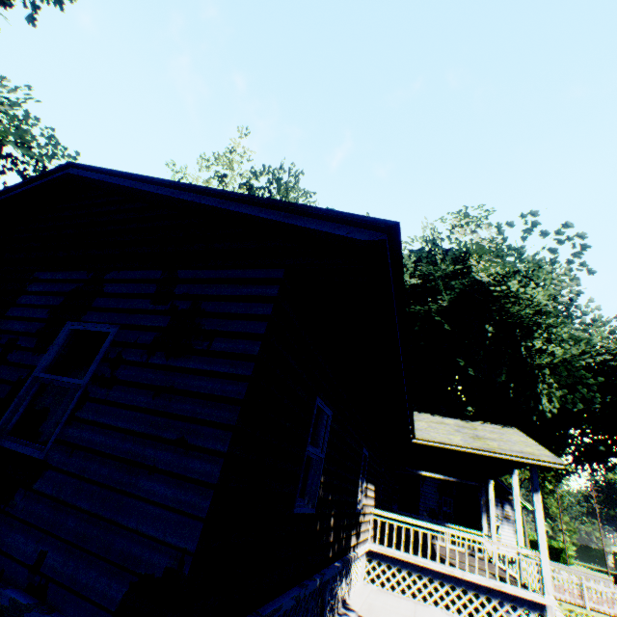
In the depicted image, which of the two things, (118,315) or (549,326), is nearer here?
(118,315)

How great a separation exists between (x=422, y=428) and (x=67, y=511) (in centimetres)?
1210

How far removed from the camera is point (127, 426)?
3.13 meters

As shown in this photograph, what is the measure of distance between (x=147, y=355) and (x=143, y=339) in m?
0.26

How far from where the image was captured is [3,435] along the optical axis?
3625 mm

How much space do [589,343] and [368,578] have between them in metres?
13.1

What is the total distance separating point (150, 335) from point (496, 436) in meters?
13.5

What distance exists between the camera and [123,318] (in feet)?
13.3

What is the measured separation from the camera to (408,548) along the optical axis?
40.0 feet

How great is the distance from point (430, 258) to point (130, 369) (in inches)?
761

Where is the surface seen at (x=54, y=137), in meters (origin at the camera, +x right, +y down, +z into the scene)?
(-19.11, -12.87, 23.20)

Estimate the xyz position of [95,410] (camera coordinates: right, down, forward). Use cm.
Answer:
(-232, 111, 337)

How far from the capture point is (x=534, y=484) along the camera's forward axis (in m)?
9.61

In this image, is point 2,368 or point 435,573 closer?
point 2,368

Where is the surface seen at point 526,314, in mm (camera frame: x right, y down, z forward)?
(11480, 329, 16219)

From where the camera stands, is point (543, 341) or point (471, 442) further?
point (543, 341)

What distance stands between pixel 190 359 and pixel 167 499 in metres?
1.31

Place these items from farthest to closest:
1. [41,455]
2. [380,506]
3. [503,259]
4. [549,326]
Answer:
[503,259], [549,326], [380,506], [41,455]

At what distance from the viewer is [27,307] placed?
4871 millimetres

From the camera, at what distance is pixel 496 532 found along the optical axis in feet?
82.8

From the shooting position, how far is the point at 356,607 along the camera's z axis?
752 cm

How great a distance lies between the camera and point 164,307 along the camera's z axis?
12.9 feet

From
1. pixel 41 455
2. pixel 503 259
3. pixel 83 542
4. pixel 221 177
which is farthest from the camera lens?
pixel 221 177
